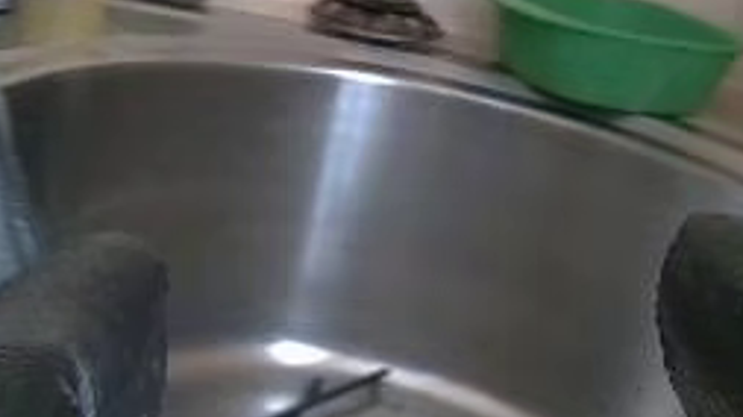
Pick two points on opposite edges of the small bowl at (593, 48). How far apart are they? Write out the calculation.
Real span ≈ 11.6 cm
Endpoints: (500, 25), (720, 80)
Apparent span = sqrt((720 - 500)^2 + (80 - 25)^2) = 227 px
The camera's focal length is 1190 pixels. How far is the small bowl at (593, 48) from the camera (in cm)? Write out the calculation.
Depth = focal length * real span / apparent span = 1190 * 11.6 / 227 = 60.8 cm
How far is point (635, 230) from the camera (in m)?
0.563
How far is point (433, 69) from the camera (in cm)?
61.6
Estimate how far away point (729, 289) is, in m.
0.089
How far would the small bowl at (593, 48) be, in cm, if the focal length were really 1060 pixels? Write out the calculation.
Depth = focal length * real span / apparent span = 1060 * 11.6 / 227 = 54.2 cm
